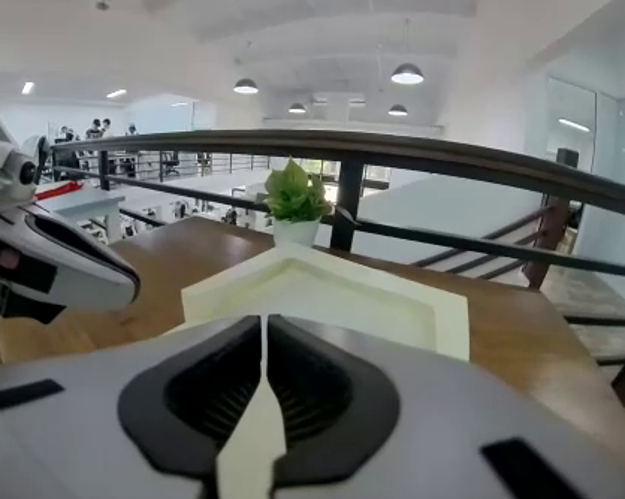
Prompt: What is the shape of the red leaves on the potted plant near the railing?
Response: The leaves of the potted plant are green rather than red, and they appear broad with pointed tips.

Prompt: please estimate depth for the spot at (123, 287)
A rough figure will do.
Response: 4 inches

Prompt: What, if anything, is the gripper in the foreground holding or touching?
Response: The gripper appears to be holding a thin, pale cream-coloured piece between its two black jaws.

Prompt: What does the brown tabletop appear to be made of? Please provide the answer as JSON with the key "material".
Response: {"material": "wood"}

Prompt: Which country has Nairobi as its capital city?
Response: Nairobi is the capital city of Kenya.

